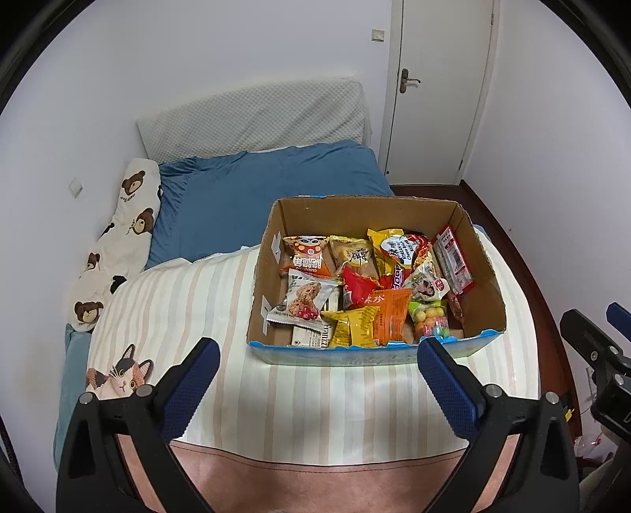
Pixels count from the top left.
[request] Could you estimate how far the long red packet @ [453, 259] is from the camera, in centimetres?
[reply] about 38.7 cm
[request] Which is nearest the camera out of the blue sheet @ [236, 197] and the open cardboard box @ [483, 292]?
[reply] the open cardboard box
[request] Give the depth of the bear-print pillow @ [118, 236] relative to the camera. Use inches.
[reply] about 34.9 in
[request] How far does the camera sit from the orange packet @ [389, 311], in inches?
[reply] about 13.4 in
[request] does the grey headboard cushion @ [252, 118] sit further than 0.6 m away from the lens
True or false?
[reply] true
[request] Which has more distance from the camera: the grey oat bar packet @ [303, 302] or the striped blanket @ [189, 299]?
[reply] the striped blanket
